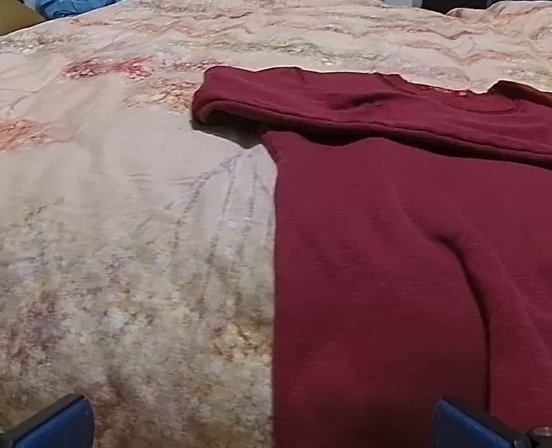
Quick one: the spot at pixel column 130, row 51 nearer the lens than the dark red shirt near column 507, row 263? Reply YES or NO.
NO
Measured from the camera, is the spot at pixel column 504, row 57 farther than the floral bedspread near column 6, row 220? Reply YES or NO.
YES
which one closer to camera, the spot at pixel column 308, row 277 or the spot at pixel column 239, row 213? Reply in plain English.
That would be the spot at pixel column 308, row 277.
